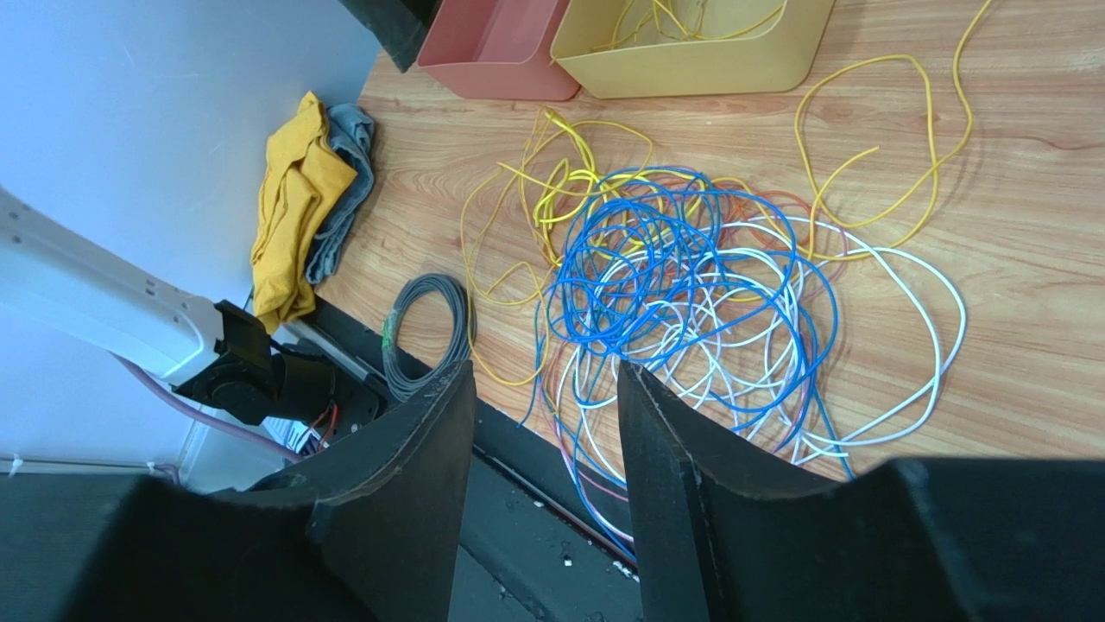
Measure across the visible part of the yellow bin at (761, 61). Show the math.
Physical span: about 19.0 cm
Opposite edges: (552, 49), (817, 49)
Span in the image = 817 - 552 = 265 px
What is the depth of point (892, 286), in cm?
28.6
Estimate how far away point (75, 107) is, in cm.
62.5
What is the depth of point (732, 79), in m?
0.36
